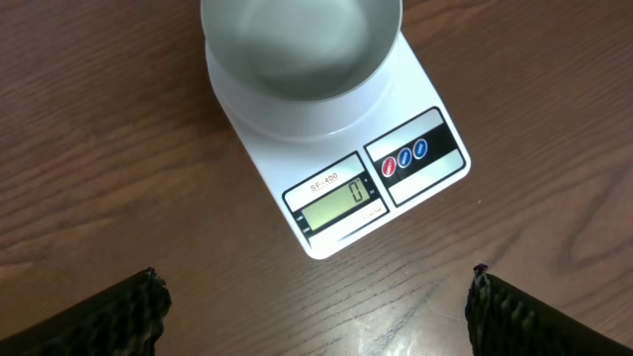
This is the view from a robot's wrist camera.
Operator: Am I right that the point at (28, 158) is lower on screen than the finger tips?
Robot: No.
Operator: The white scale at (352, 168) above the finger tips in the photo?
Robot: Yes.
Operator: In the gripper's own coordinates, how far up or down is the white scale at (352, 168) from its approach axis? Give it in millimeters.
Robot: The up/down offset of the white scale at (352, 168) from the tool axis, in the gripper's frame, is 31 mm down.
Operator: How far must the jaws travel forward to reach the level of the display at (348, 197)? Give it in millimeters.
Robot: The display at (348, 197) lies ahead of the gripper tips, along the gripper axis, by 148 mm.
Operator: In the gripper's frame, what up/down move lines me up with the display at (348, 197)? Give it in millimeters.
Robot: The up/down move of the end effector in its own frame that lines it up with the display at (348, 197) is 52 mm down.
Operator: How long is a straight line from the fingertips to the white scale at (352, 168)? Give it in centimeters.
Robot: The white scale at (352, 168) lies roughly 16 cm from the fingertips.
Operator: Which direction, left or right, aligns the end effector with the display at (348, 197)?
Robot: For alignment with the display at (348, 197), the direction of travel is right.
